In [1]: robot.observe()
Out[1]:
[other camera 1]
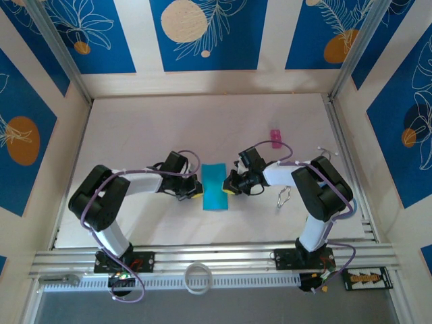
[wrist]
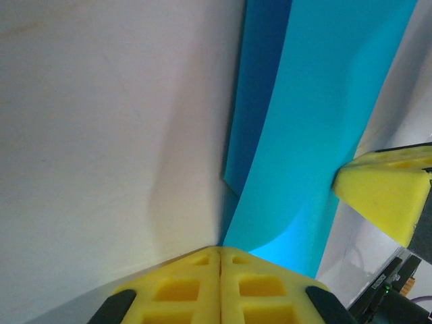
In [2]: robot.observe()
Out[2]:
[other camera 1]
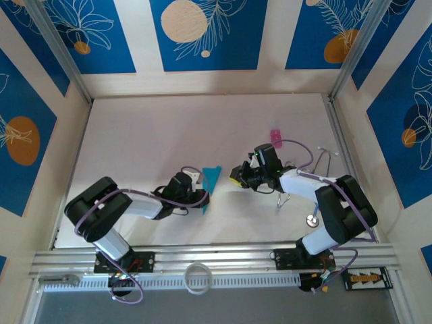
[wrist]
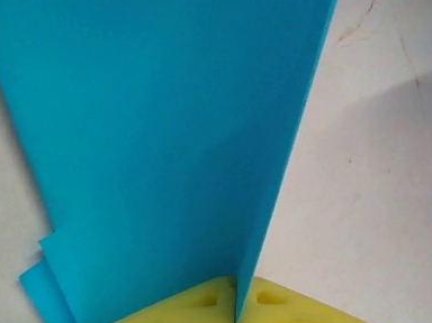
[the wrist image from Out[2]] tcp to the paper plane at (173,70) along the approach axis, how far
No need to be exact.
19 mm
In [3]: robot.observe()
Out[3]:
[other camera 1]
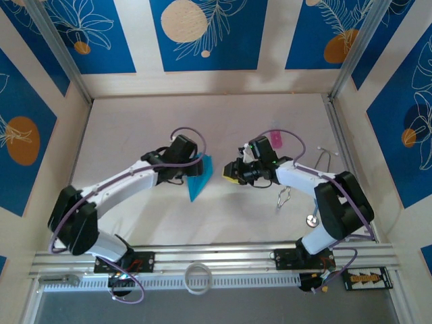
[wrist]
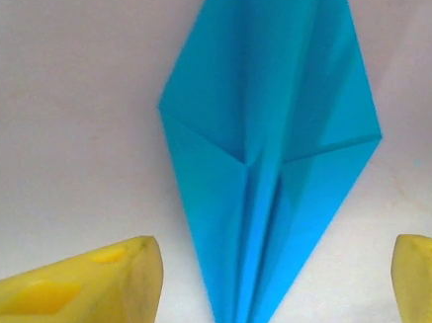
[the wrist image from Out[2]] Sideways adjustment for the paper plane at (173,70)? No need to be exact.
left: 13 mm
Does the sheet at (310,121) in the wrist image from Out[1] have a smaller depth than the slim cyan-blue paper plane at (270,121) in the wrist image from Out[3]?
yes
